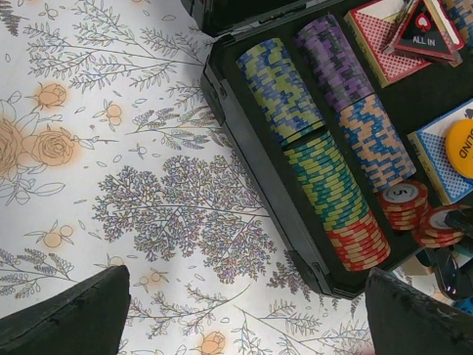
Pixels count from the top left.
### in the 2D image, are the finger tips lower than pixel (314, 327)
No.

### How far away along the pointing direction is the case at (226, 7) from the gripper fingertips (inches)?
Around 8in forward.

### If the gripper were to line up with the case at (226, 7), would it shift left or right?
Confirmed: left.

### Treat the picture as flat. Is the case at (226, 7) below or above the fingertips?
In the picture, the case at (226, 7) is above the fingertips.

